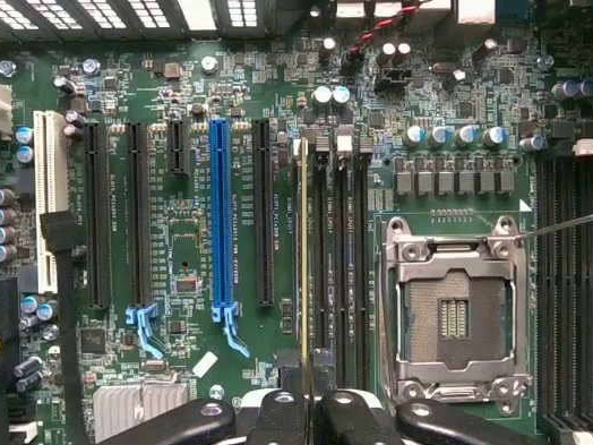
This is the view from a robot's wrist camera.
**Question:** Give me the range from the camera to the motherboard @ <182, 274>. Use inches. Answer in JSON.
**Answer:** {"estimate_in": 8.8}

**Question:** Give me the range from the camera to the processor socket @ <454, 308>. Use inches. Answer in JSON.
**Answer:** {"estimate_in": 9.0}

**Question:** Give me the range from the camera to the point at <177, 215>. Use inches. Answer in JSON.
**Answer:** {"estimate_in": 8.8}

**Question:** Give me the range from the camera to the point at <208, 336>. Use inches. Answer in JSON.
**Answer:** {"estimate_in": 8.8}

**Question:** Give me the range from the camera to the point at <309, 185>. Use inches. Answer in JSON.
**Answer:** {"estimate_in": 8.8}

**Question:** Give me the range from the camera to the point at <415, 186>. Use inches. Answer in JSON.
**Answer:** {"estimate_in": 8.9}

